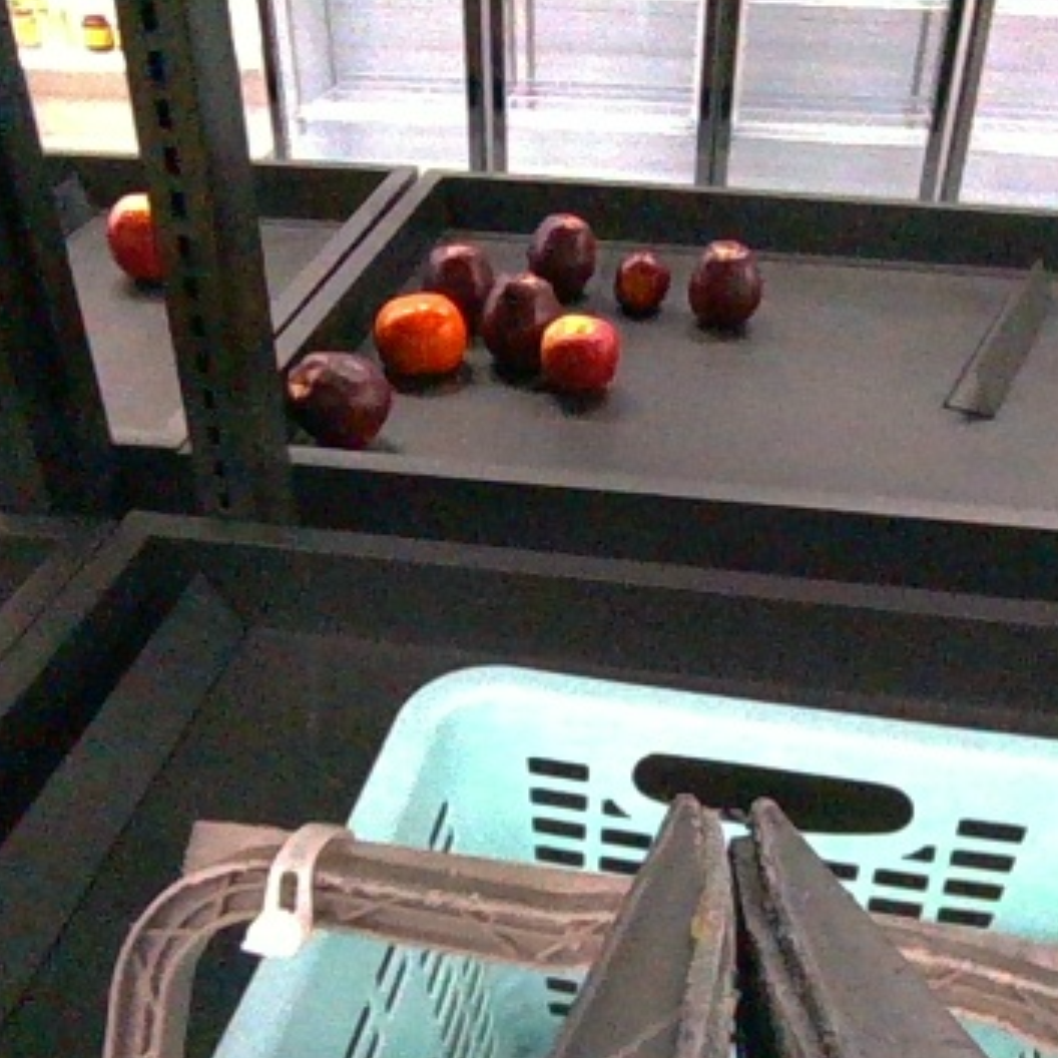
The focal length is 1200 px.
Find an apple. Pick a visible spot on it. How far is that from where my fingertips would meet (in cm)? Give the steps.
Where the fingertips would meet: at (716, 831), depth ~ 10.2 cm
Apple: at (575, 347), depth ~ 110.2 cm
Ahead = object depth - fingertip depth = 110.2 - 10.2 = 100.0 cm
Right of the fingertips ~ -4.2 cm
Down from the fingertips ~ -23.3 cm
Total distance = sqrt(ahead**2 + right**2 + down**2) = sqrt(100.0**2 + (-4.2)**2 + (-23.3)**2) = 102.8 cm
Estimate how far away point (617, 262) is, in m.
1.417
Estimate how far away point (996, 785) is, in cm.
43.6
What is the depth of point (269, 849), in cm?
24.9
